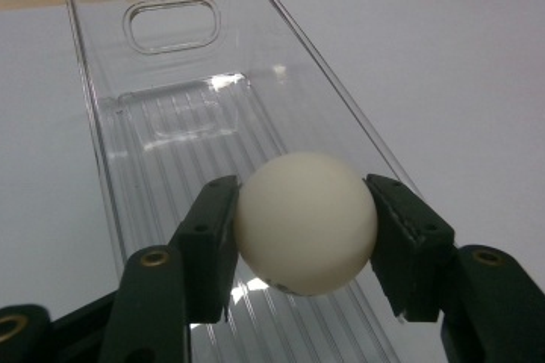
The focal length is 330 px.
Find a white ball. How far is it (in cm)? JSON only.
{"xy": [306, 254], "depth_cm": 7.5}
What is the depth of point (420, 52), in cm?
28.7
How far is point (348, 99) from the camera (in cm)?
24.6
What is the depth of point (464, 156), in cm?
22.8
